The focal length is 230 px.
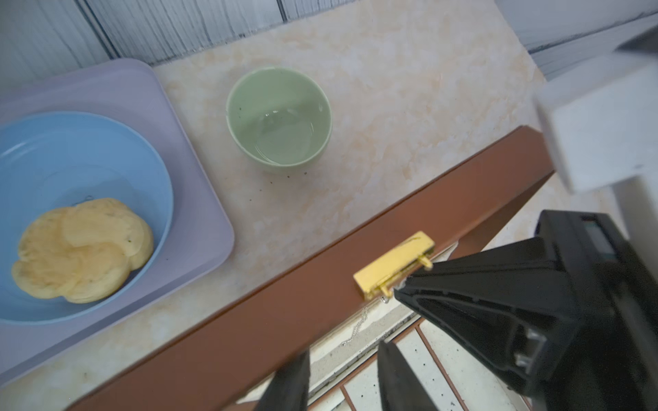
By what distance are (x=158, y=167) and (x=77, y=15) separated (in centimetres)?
15.6

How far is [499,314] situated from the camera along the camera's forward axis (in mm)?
105

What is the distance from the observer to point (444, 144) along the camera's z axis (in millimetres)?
358

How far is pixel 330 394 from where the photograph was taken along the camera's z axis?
0.20 meters

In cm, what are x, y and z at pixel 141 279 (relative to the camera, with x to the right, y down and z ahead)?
(-20.2, 6.3, 23.9)

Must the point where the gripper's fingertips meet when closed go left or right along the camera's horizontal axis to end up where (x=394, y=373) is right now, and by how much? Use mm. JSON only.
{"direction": "right", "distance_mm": 19}

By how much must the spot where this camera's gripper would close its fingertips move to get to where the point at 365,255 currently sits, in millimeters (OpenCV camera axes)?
(14, -33, 9)

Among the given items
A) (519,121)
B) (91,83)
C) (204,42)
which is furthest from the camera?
(519,121)

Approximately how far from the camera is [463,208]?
0.11 m

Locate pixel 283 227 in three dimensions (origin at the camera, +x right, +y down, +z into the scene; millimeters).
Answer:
(-63, 15, 282)

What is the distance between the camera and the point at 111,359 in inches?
8.83

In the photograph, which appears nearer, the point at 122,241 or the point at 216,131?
the point at 122,241

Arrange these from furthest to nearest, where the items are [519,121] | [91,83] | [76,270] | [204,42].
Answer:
[519,121] > [204,42] > [91,83] > [76,270]

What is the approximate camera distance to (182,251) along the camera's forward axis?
252mm

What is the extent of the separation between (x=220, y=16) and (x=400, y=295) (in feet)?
1.24

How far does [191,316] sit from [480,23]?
631 millimetres

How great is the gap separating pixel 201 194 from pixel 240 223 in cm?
5.4

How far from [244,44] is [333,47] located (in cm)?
13.0

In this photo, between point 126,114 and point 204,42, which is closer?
point 126,114

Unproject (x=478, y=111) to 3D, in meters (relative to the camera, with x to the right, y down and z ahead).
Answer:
(0.239, -0.162, 0.384)

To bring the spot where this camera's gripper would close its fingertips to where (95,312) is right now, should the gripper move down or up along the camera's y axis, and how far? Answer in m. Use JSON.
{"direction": "down", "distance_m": 0.038}

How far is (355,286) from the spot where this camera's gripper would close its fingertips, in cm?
2.4

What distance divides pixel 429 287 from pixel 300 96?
24.2 centimetres

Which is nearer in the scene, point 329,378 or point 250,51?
point 329,378

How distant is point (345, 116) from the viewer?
33.3 centimetres

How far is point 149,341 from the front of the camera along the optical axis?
23.3 centimetres

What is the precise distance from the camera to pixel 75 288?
19.7cm
